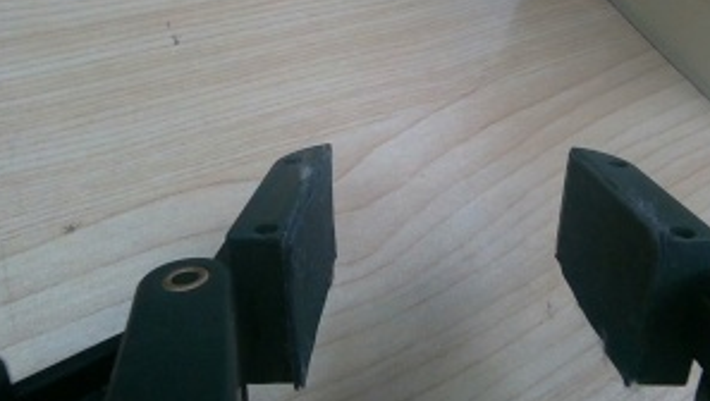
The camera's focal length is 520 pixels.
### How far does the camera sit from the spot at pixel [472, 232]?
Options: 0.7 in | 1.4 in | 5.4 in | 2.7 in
5.4 in

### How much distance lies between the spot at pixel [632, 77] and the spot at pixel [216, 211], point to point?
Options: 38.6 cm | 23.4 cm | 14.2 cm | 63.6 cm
14.2 cm

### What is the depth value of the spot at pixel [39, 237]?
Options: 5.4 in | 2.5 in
5.4 in

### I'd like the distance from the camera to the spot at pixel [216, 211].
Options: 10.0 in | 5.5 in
5.5 in

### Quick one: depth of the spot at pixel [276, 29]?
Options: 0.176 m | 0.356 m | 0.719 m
0.176 m

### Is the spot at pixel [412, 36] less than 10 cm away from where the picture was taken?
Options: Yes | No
No

